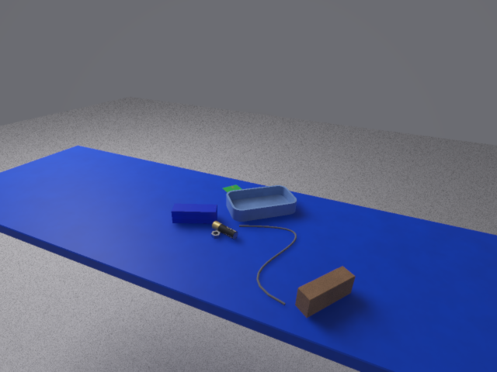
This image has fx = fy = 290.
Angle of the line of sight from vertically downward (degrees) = 62
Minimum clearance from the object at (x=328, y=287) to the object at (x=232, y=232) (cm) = 22.6
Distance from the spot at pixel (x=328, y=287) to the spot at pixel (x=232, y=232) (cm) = 26.8
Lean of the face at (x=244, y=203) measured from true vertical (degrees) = 90
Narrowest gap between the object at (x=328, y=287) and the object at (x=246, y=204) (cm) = 26.2
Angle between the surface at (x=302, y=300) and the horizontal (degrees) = 90
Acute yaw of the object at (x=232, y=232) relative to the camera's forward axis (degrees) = 54
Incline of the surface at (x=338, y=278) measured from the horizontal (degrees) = 1
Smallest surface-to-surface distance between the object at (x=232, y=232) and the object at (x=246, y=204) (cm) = 5.0
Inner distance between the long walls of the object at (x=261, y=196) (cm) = 10.2
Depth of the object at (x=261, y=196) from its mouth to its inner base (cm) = 3.1
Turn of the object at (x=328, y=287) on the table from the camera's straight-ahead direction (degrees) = 58
